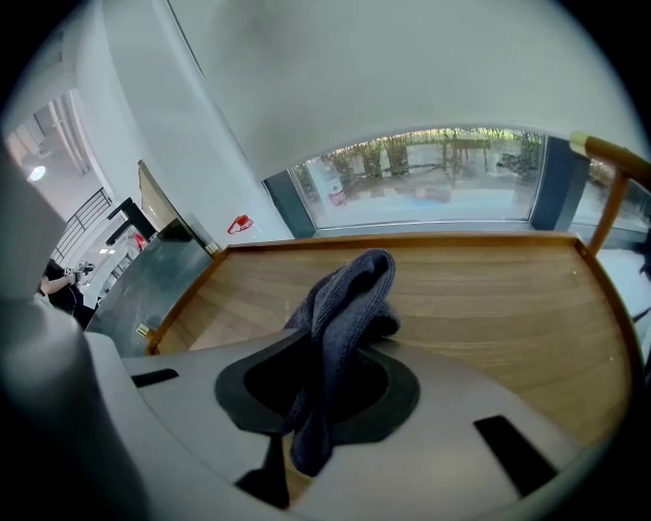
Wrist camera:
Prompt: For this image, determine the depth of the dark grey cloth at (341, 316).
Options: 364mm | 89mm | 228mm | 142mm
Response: 89mm

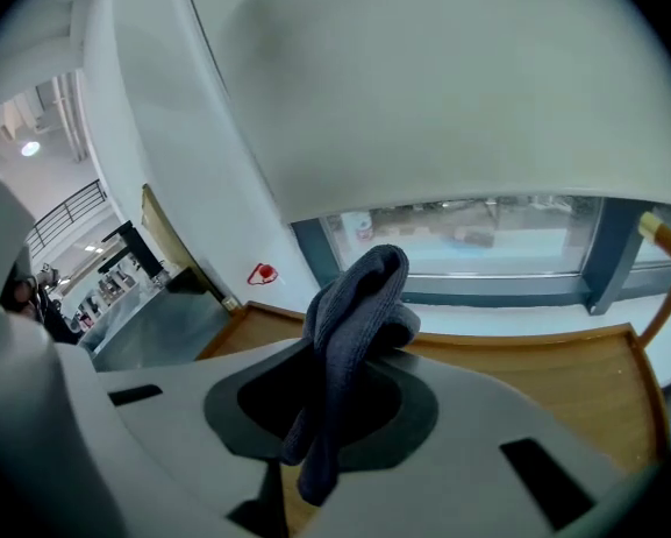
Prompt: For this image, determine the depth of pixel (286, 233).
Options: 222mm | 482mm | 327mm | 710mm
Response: 482mm

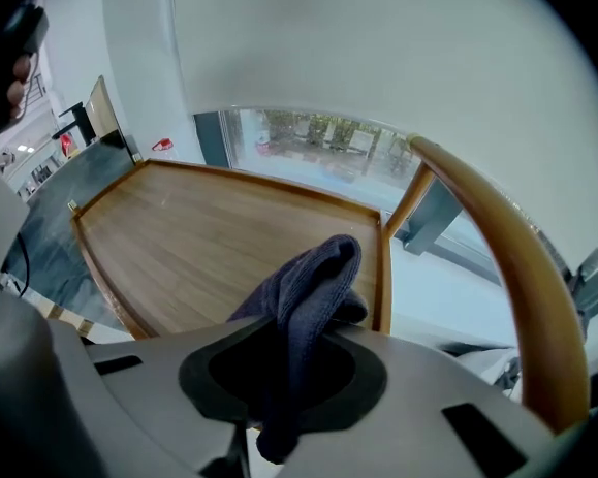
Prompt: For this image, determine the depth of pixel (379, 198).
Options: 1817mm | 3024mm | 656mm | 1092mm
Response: 656mm

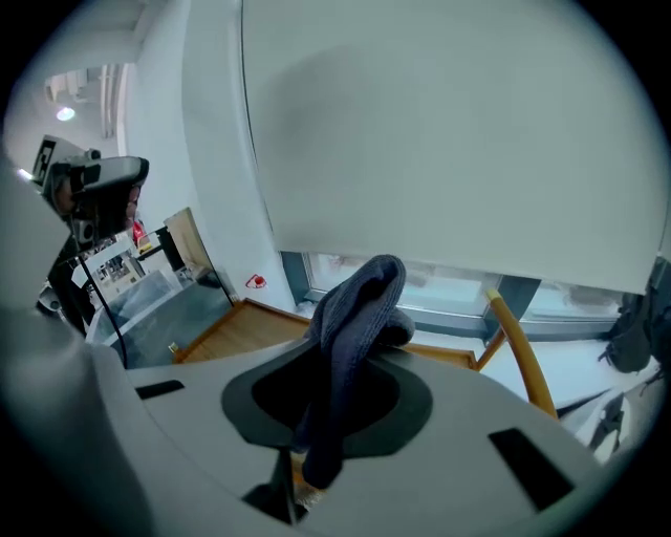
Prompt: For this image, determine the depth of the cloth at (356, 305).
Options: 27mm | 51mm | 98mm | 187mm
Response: 98mm

